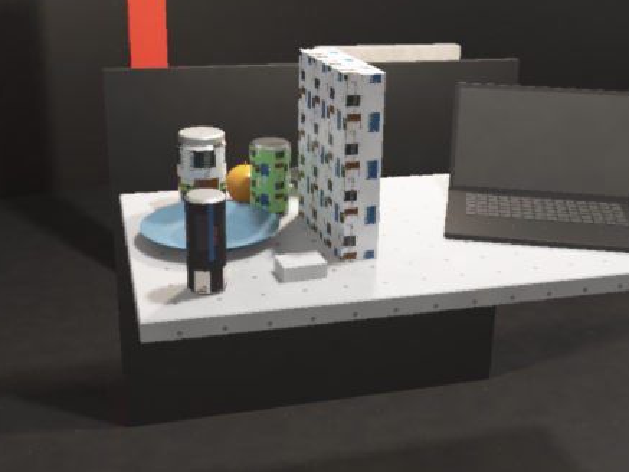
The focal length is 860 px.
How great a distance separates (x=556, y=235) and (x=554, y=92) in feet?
1.093

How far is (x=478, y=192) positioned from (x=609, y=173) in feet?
0.760

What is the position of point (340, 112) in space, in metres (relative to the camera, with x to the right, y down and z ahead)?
(0.036, -0.172, 1.196)

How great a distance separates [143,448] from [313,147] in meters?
0.998

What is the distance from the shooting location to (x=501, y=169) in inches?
60.50

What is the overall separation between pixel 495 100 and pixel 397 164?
485mm

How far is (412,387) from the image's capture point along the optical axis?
2.253 m

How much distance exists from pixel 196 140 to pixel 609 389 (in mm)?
1414

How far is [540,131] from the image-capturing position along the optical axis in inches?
60.49

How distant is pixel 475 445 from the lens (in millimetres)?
2026

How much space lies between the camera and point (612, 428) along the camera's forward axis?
2098mm

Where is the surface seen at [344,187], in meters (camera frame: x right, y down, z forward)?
(0.043, -0.068, 1.217)

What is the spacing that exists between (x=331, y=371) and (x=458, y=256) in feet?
3.140

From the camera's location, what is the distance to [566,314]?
267.9 centimetres

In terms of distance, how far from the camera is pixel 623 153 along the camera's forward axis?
4.952 ft

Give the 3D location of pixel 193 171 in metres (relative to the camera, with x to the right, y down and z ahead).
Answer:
(-0.198, -0.106, 1.423)

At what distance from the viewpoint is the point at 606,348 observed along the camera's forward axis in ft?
8.113

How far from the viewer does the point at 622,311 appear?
2.703m
